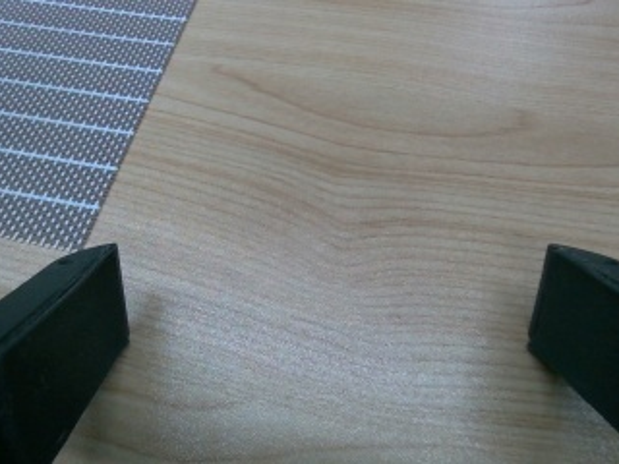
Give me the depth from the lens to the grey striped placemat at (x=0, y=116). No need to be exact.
Approximately 12 cm.
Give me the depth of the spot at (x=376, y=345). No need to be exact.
Approximately 10 cm.
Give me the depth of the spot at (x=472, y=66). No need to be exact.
Approximately 14 cm.
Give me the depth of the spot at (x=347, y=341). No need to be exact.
Approximately 10 cm.
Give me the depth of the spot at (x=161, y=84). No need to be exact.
Approximately 13 cm.
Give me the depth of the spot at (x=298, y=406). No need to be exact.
Approximately 9 cm.
